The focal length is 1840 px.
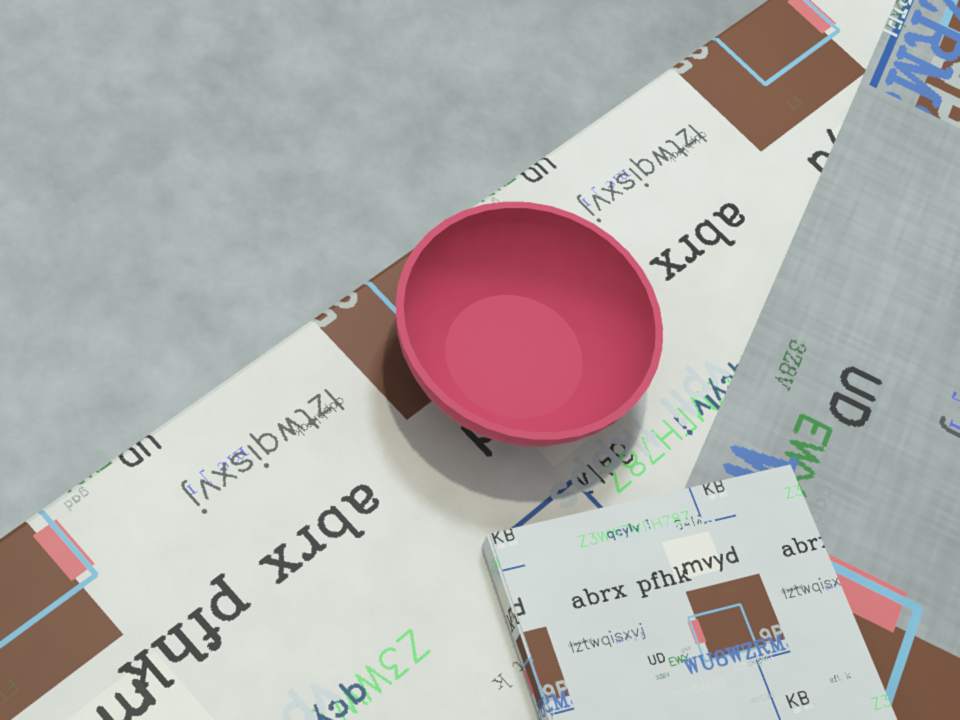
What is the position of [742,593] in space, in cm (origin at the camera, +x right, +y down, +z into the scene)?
(9.8, 8.7, 68.7)

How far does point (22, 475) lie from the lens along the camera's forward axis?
160.7 centimetres

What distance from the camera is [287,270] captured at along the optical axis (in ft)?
5.76

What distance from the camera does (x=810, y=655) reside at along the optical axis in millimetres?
680

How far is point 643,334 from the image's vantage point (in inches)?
28.17

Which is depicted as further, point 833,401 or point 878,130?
point 878,130

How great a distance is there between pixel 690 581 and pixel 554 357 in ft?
0.35

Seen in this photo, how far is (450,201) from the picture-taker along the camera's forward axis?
1828 mm

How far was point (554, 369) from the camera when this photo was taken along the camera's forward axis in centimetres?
72.6

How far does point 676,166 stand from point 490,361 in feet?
0.44

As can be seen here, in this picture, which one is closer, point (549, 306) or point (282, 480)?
point (282, 480)

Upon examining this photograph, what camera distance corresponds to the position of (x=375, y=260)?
5.837 ft

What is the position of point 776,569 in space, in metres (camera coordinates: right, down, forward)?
(0.112, 0.079, 0.694)

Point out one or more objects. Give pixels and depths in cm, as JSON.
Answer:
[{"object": "bowl", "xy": [528, 323], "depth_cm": 73.4}]

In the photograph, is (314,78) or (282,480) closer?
(282,480)

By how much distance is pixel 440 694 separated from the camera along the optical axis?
2.160ft

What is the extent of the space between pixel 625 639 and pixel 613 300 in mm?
139

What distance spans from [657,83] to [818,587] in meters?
0.24
